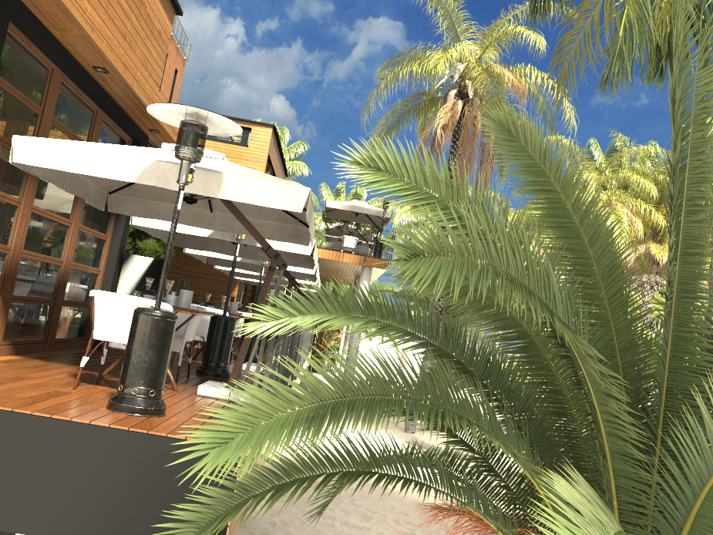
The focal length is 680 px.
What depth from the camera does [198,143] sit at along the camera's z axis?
511 centimetres

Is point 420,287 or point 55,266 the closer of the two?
point 420,287

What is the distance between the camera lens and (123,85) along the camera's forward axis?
735 cm

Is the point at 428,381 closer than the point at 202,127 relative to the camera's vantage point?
Yes

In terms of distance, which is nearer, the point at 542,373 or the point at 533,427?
the point at 533,427

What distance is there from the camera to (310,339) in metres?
18.4

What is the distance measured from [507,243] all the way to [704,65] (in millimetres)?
1075

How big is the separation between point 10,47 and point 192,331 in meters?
3.10

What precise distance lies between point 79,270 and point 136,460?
469 cm

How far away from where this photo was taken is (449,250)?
2594mm

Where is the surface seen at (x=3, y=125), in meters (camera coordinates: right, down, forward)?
(-3.04, -1.23, 5.89)

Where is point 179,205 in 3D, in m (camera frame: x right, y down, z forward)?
(-1.28, -0.45, 4.95)

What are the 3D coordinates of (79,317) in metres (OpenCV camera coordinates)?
(-3.45, 0.62, 8.54)

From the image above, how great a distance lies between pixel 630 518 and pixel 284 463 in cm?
183

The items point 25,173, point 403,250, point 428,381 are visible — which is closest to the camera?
point 403,250

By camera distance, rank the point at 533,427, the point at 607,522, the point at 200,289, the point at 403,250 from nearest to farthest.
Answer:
the point at 403,250 → the point at 607,522 → the point at 533,427 → the point at 200,289

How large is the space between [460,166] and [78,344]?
41.4ft

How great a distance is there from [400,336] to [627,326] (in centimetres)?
138

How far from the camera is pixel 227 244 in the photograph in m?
11.2

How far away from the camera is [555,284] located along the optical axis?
10.5 ft

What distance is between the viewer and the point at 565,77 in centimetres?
728

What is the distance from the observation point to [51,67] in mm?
6552

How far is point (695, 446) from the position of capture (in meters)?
3.59
